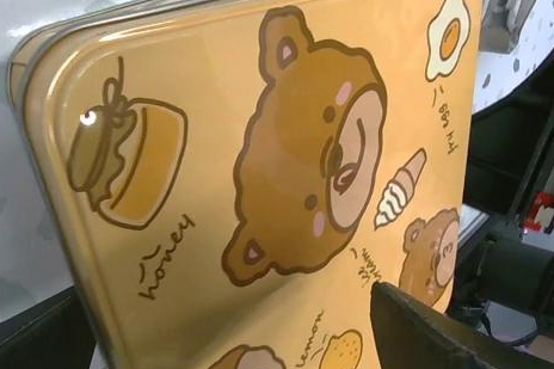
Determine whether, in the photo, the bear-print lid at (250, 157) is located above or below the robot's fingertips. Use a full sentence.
The bear-print lid at (250, 157) appears above the robot's fingertips in the photo.
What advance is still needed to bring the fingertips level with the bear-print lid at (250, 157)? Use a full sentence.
The approach-axis offset between the TCP and the bear-print lid at (250, 157) is 1.9 cm.
